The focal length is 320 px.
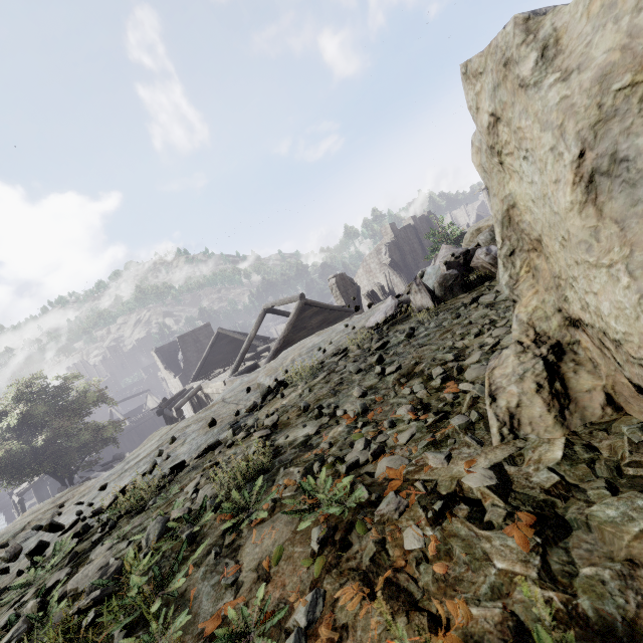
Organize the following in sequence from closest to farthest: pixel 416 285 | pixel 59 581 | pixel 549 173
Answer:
1. pixel 549 173
2. pixel 59 581
3. pixel 416 285

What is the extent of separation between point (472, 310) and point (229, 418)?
123 inches

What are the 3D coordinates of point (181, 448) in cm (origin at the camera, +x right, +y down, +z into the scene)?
(-164, 149, 376)

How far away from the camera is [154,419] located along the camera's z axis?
4206 centimetres

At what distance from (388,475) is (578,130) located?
135cm

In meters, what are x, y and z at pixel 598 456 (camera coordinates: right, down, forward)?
(0.87, 0.42, 1.01)

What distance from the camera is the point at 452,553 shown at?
929 millimetres

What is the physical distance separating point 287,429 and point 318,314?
671 inches

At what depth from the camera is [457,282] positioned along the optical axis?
153 inches

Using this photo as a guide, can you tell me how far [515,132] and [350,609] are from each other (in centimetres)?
163

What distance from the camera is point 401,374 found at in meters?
2.39

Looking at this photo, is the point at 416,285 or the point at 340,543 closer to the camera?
the point at 340,543

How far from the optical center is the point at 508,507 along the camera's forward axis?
982 millimetres

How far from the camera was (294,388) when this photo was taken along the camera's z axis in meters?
3.42

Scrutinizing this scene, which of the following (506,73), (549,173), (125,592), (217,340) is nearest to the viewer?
(549,173)

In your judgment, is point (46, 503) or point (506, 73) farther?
point (46, 503)

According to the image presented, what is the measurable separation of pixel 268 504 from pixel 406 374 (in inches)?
50.9

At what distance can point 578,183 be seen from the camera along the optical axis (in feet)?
3.18

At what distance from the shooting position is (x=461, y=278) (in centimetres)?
388

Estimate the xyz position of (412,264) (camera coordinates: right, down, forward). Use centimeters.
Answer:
(1033, -645, 3653)

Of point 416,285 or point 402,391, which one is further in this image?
point 416,285

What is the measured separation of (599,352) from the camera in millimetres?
1143

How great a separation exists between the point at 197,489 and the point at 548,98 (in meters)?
2.61
